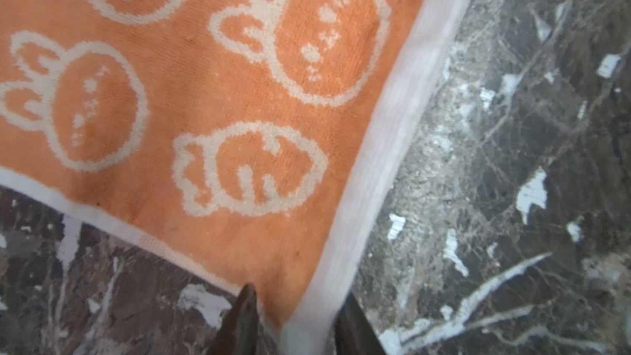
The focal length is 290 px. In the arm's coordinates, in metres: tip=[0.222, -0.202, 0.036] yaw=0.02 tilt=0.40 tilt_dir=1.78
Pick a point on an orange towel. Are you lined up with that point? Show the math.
Orange towel: at (170, 53)
Spot straight below the gripper: (296, 258)
Error right in the picture ≈ -0.049 m
Error up in the picture ≈ 0.080 m
Picture right, in the arm's axes = (cos(yaw), sin(yaw)) = (cos(0.02), sin(0.02)) = (1.000, 0.020)
Picture up, in the arm's axes = (-sin(yaw), cos(yaw)) = (-0.020, 1.000)
Move = error right × picture right + error up × picture up = -0.049 × (1.000, 0.020) + 0.080 × (-0.020, 1.000) = (-0.051, 0.079) m
Target = tip + move = (0.222, -0.202) + (-0.051, 0.079) = (0.171, -0.123) m
Length of the move = √((-0.051)² + 0.079²) = 0.094 m
Lined up (within 0.02 m)? 0.094 ≥ 0.02, so no
